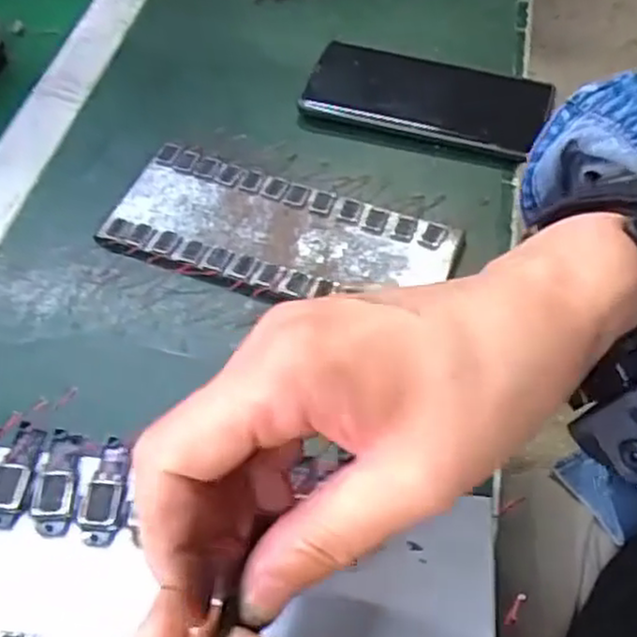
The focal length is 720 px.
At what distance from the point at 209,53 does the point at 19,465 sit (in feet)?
1.209

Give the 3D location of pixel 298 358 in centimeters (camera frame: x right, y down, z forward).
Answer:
(-0.5, 1.0, 18.0)

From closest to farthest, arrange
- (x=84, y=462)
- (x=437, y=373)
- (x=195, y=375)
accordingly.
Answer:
1. (x=437, y=373)
2. (x=84, y=462)
3. (x=195, y=375)

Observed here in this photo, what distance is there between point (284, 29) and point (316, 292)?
0.815ft

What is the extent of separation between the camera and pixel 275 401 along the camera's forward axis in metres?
0.179

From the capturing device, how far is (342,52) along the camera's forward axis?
0.511m

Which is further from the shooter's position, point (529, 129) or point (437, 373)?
point (529, 129)

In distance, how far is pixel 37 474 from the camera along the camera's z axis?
272 mm

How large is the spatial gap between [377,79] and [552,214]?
278 mm

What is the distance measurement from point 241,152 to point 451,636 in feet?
1.051

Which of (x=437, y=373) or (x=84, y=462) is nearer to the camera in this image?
(x=437, y=373)

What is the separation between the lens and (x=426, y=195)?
17.33 inches

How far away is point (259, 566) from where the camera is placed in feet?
0.649

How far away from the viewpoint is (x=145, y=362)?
16.56 inches

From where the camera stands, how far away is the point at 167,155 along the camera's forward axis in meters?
0.456

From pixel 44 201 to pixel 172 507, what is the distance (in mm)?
327

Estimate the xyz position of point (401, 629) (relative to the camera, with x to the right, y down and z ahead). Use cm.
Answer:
(2.7, 10.3, 24.0)

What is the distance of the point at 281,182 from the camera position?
443mm

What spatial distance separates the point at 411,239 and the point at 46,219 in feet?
0.732

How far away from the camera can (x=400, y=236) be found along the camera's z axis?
41.7 cm

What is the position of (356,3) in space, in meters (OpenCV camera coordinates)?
(0.029, -0.243, 0.549)

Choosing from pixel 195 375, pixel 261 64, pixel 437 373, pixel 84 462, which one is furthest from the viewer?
pixel 261 64

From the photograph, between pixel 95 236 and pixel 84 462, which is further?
pixel 95 236
